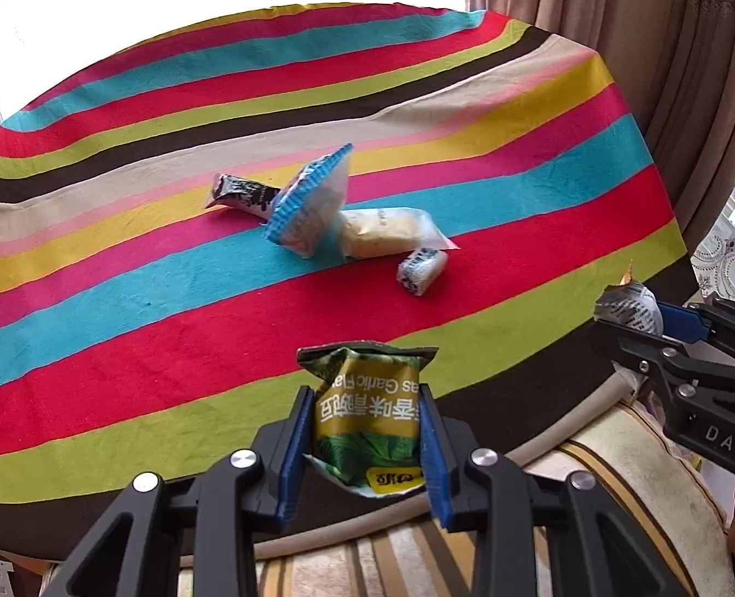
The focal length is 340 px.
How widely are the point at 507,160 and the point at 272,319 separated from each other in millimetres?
308

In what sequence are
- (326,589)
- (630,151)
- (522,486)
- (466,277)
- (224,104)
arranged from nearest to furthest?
(522,486), (326,589), (466,277), (630,151), (224,104)

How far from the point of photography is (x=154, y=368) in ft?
0.600

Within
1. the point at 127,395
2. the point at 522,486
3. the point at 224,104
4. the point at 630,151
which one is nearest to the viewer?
the point at 522,486

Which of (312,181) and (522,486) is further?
(312,181)

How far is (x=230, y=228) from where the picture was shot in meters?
0.260

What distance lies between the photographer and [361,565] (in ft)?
0.378

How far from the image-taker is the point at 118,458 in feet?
0.474

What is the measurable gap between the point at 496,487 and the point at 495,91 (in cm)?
43.1

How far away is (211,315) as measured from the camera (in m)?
0.208

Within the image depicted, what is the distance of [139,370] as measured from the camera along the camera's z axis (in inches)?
7.13

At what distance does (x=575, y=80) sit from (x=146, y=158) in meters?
0.532

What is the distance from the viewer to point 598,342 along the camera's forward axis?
135mm

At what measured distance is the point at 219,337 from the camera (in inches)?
7.83

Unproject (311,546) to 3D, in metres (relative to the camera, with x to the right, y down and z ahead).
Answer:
(-0.027, 0.121, 0.129)

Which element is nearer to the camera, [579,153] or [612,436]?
[612,436]

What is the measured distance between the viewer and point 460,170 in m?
0.323

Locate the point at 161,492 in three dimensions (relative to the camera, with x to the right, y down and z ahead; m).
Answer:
(-0.050, 0.046, 0.059)

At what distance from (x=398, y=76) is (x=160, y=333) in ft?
1.476

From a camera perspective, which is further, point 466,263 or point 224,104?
point 224,104

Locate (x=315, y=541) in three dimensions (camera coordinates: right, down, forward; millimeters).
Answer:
(-25, 118, 130)

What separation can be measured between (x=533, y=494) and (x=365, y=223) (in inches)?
7.76

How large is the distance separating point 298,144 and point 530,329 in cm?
30.5
